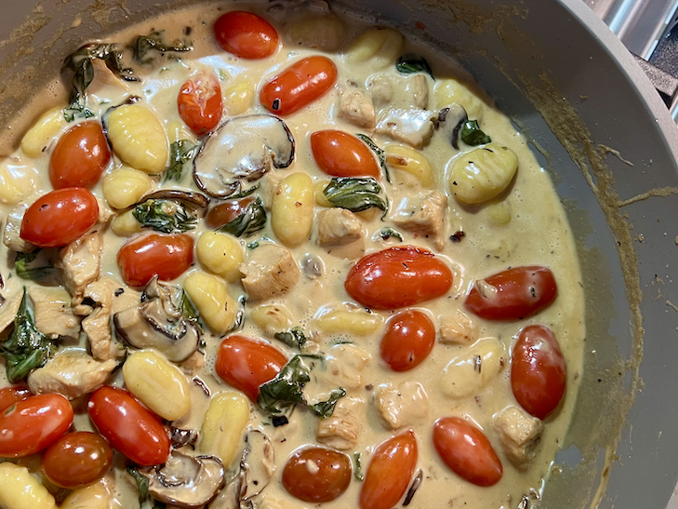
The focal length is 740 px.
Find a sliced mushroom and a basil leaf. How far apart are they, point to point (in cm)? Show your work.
Sliced mushroom: at (242, 154), depth: about 25.4 cm
Basil leaf: at (24, 344), depth: about 24.2 cm
Offset across the image: about 9.5 cm
Depth offset = 25.4 - 24.2 = 1.2 cm
Total distance = sqrt(offset across the image^2 + depth offset^2) = sqrt(9.5^2 + 1.2^2) = 9.6 cm
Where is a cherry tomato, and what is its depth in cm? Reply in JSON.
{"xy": [398, 278], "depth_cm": 23.8}
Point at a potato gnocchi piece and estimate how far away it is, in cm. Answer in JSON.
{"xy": [482, 173], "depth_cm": 24.8}
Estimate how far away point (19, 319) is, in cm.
24.3
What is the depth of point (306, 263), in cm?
24.8
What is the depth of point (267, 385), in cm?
23.5
